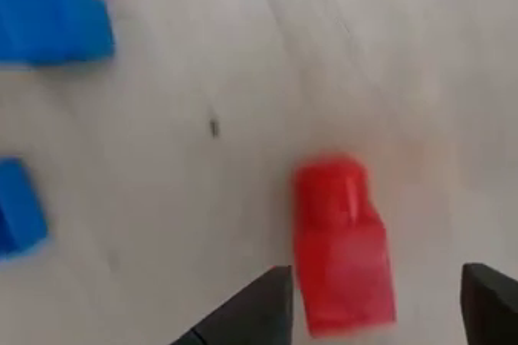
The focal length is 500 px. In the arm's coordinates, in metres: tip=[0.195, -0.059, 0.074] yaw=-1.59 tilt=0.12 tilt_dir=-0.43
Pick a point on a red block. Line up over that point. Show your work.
Red block: pixel (344, 247)
Going straight down, the gripper lands at: (351, 215)
Offset right in the picture ≈ -0.003 m
Offset up in the picture ≈ -0.010 m
Picture right, in the arm's axes = (cos(yaw), sin(yaw)) = (cos(-1.59), sin(-1.59)) = (-0.019, -1.000)
Picture up, in the arm's axes = (-sin(yaw), cos(yaw)) = (1.000, -0.019)
Move = offset right × picture right + offset up × picture up = -0.003 × (-0.019, -1.000) + (-0.010) × (1.000, -0.019) = (-0.010, 0.003) m
New position = tip + move = (0.195, -0.059) + (-0.010, 0.003) = (0.185, -0.056) m
Distance to move = √((-0.010)² + 0.003²) = 0.010 m
Lined up to begin with (within 0.02 m)? 0.010 < 0.02, so yes
